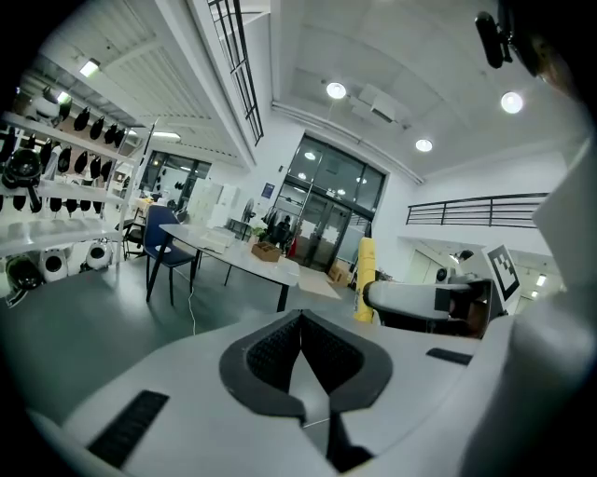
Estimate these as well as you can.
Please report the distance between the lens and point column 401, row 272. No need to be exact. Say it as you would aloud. four hundred seventy-two centimetres
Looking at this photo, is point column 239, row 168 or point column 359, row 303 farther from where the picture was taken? point column 239, row 168
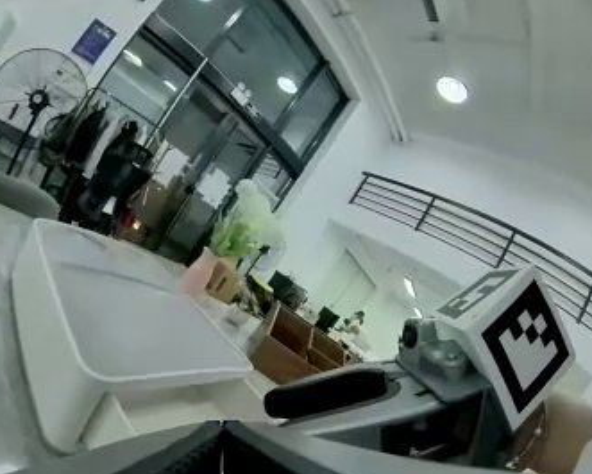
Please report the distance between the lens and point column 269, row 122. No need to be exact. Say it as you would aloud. four hundred forty centimetres
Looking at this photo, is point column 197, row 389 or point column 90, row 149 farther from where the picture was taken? point column 90, row 149
